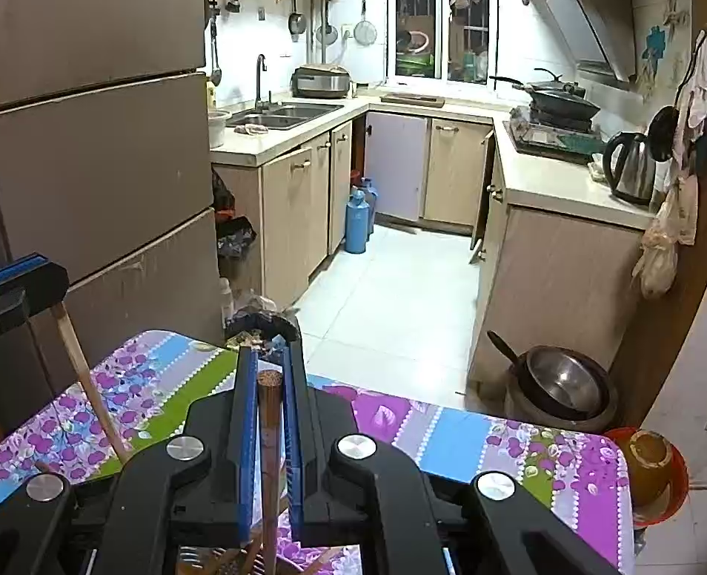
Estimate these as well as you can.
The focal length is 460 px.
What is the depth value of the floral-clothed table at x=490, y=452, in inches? 21.2 in
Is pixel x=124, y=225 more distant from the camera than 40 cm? yep
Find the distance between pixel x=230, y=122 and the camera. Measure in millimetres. 1857 mm
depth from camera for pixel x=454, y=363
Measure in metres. 1.800 m
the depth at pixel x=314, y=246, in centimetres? 213.5 cm
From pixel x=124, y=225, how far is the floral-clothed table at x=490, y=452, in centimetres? 75.8 cm
